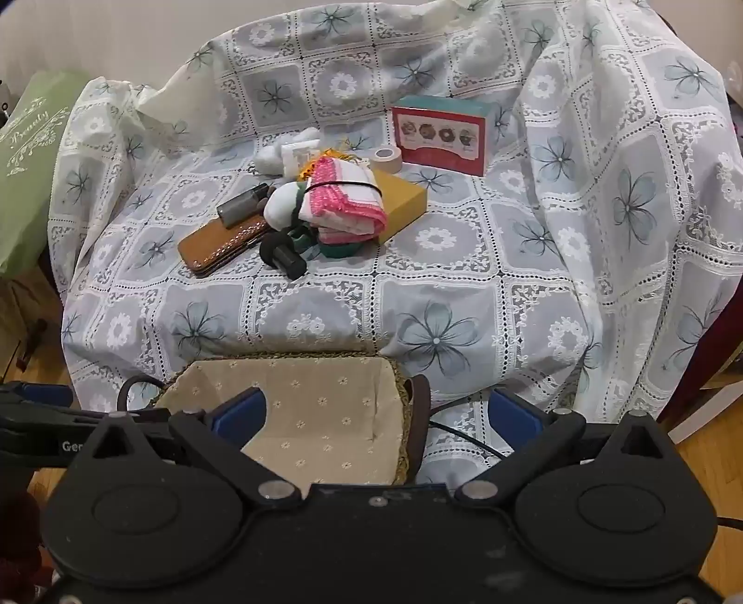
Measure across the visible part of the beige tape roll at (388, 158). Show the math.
Real size ≈ 4.5 cm
Edge pixels: (369, 159), (401, 159)
Size in the image = 401 - 369 = 32 px
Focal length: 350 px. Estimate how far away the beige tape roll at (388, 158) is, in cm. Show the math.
Distance from the camera = focal length · real size / size in the image = 350 · 4.5 / 32 = 49.2 cm
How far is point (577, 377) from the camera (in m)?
0.301
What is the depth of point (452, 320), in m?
0.305
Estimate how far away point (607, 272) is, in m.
0.304
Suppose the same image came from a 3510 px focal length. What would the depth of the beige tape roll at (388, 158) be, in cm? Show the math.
Distance from the camera = focal length · real size / size in the image = 3510 · 4.5 / 32 = 493.6 cm
